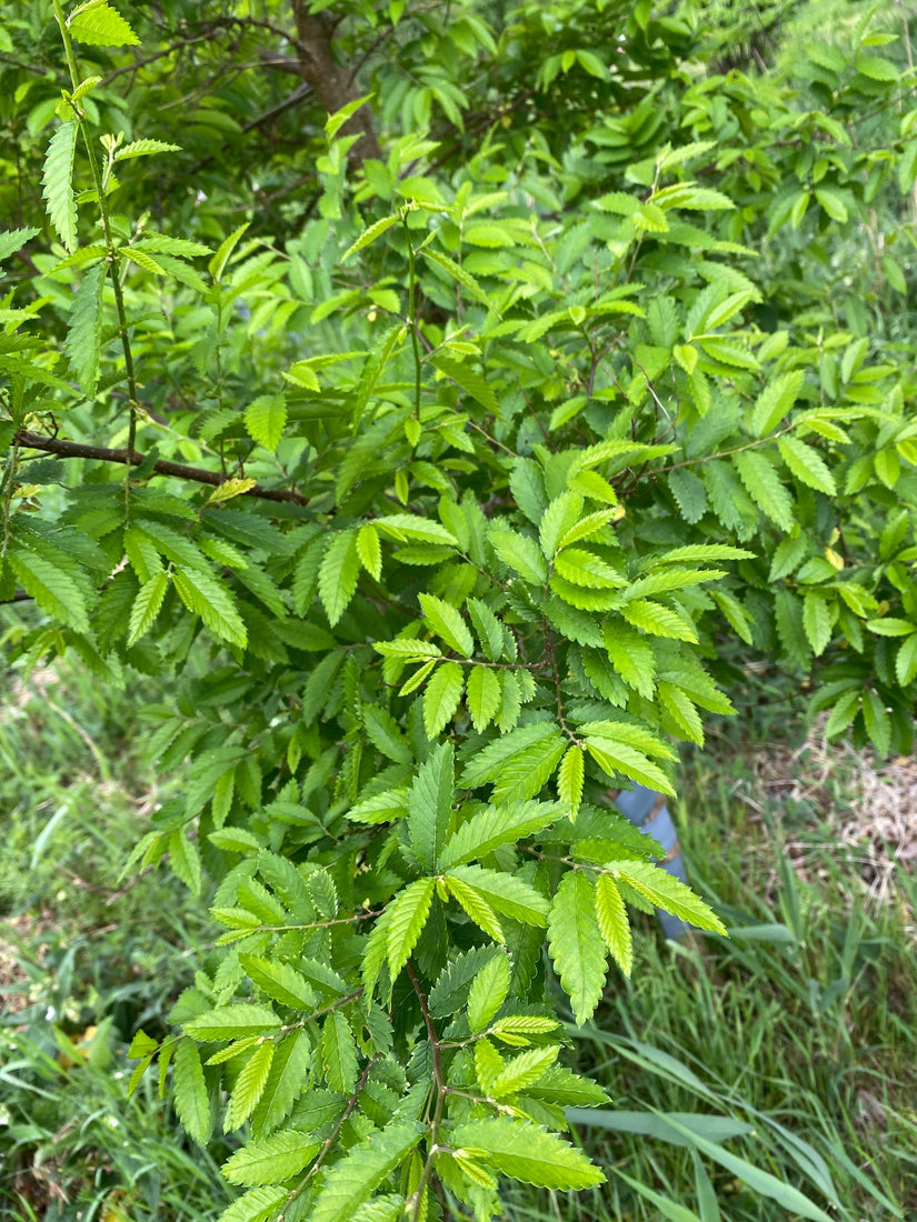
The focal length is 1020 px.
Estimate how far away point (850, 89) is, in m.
0.728
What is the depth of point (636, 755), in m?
0.382
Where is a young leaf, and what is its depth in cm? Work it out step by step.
Position in the image: (526, 1152)
Edge pixels: (455, 1131), (604, 1180)
Size in the image = √((604 - 455)² + (1180 - 1131)²) = 157 px
Real size ≈ 4.7 cm
Distance from the camera = focal length · real size / size in the image = 1020 · 4.7 / 157 = 30.5 cm
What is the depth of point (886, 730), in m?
0.628
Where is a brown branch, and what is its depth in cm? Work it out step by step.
Position in the image: (157, 466)
Edge pixels: (17, 437), (306, 500)
Size in the image = √((306 - 17)² + (500 - 437)²) = 296 px
Real size ≈ 13.6 cm
Distance from the camera = focal length · real size / size in the image = 1020 · 13.6 / 296 = 46.9 cm
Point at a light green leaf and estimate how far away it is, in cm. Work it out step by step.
Position in the image: (577, 943)
Edge pixels: (570, 870), (586, 1021)
Size in the image = √((586 - 570)² + (1021 - 870)²) = 152 px
Real size ≈ 5.3 cm
Distance from the camera = focal length · real size / size in the image = 1020 · 5.3 / 152 = 35.6 cm
